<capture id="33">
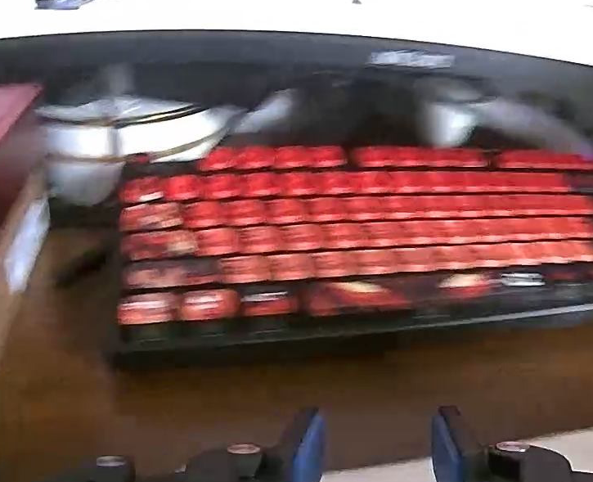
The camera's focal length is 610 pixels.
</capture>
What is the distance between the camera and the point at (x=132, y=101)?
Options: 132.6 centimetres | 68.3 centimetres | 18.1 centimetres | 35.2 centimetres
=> 35.2 centimetres
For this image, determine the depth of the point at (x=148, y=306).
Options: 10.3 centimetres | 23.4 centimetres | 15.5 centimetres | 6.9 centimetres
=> 23.4 centimetres
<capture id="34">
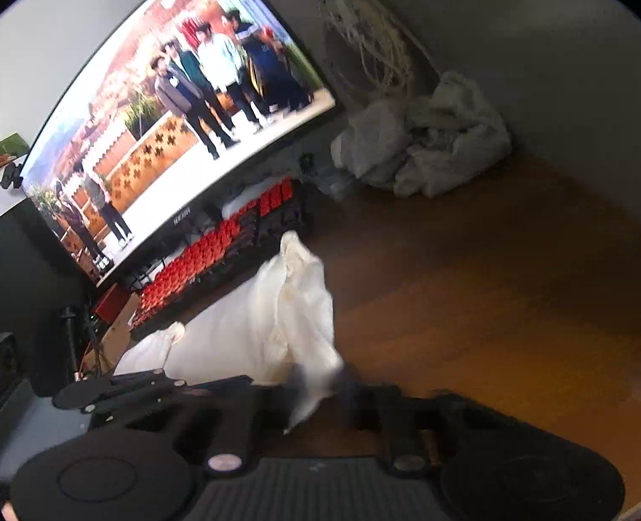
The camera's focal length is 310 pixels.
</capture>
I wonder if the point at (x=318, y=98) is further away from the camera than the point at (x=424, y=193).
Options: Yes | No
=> Yes
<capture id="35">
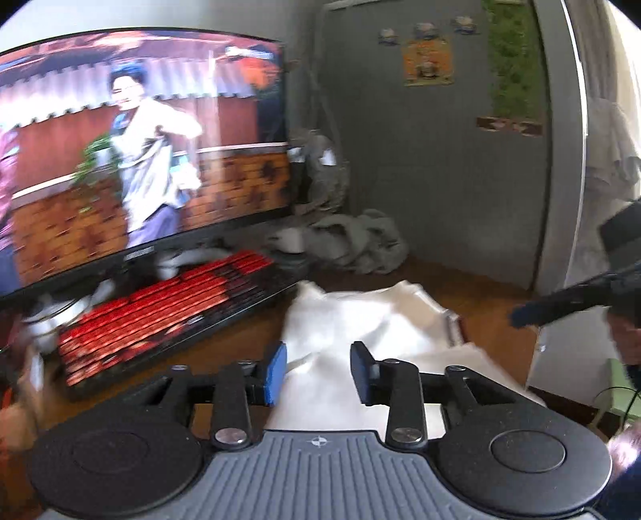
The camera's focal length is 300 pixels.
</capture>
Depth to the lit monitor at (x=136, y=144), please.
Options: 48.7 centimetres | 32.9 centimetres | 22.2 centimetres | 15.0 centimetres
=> 32.9 centimetres
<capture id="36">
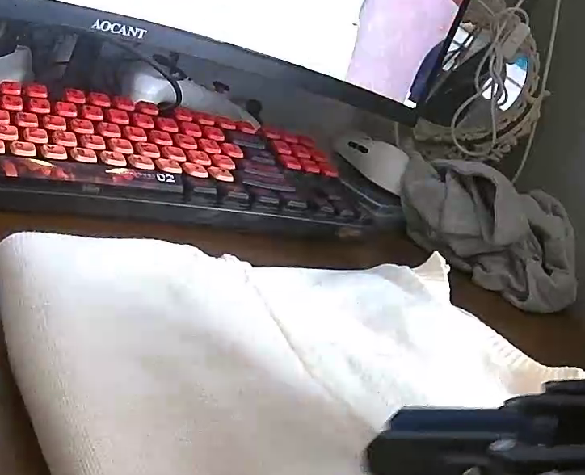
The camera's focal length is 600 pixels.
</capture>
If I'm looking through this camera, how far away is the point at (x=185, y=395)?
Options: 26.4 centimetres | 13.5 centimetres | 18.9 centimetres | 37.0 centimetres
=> 18.9 centimetres
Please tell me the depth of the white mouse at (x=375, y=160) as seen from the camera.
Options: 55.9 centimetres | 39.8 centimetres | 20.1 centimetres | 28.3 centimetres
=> 55.9 centimetres
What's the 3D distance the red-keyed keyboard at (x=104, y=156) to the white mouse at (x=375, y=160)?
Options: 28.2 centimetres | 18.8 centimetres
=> 28.2 centimetres
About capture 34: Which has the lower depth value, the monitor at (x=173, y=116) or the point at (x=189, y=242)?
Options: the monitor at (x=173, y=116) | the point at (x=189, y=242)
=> the monitor at (x=173, y=116)
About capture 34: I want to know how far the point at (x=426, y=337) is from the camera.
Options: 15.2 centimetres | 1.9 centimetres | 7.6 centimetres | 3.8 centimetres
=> 15.2 centimetres
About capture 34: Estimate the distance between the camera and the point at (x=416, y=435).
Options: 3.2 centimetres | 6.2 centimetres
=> 6.2 centimetres
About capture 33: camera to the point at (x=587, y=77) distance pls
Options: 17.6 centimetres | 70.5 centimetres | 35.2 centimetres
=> 35.2 centimetres
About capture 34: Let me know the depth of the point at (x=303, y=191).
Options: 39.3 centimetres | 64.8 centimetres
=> 39.3 centimetres
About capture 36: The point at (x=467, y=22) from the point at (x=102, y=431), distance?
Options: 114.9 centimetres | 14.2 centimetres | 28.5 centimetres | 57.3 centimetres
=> 57.3 centimetres
